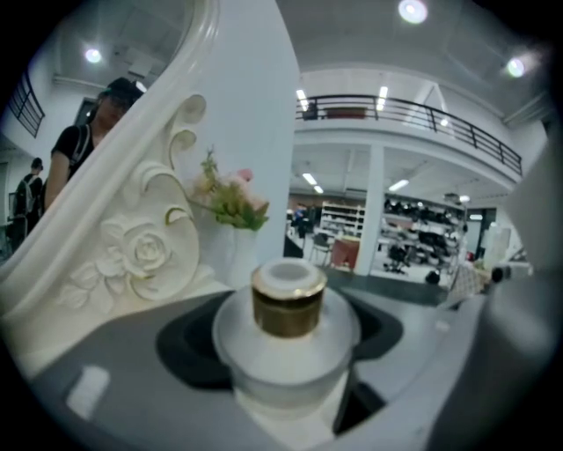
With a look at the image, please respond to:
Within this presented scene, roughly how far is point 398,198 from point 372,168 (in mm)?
819

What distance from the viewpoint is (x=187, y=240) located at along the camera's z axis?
0.557 feet

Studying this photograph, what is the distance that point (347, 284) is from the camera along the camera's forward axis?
170.4cm

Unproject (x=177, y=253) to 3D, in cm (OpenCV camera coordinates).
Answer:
(-14.6, 3.6, 15.5)

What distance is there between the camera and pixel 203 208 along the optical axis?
0.197 metres

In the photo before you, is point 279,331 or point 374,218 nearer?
point 279,331

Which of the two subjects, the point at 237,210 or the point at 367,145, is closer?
the point at 237,210

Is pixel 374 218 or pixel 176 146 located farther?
pixel 374 218

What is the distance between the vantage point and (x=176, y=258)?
153 mm

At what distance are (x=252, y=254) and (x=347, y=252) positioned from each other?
2126 millimetres

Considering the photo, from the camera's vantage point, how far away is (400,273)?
1737 mm

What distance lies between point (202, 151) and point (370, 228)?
84.58 inches

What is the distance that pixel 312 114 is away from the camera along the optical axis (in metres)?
1.928

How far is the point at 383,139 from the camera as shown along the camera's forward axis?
1.448 m

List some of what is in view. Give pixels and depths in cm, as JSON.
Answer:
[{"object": "small bottle", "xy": [288, 334], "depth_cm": 6.9}]

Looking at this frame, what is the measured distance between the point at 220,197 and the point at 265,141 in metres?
0.289

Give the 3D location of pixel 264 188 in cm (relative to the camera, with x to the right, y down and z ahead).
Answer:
(-5.8, -12.7, 42.8)

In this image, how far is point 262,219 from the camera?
27.7 centimetres
